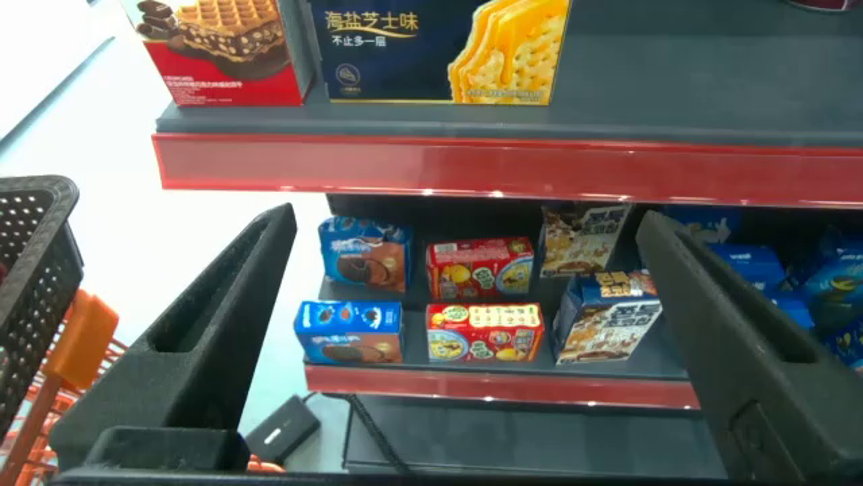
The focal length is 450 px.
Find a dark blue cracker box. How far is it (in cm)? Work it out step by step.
Pixel: (348, 331)
Opposite edges: (295, 332), (401, 332)
Apparent span = 401 − 295 = 106 px
True span ≈ 13.1 cm
Distance = focal length × true span / apparent span = 450 × 13.1 / 106 = 55.6 cm
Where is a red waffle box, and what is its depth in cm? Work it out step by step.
Pixel: (225, 46)
Opposite edges: (150, 53), (306, 53)
Apparent span = 306 − 150 = 156 px
True span ≈ 10.0 cm
Distance = focal length × true span / apparent span = 450 × 10.0 / 156 = 28.8 cm
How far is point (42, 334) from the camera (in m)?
0.33
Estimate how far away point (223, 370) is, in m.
0.09
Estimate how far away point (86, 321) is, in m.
0.36
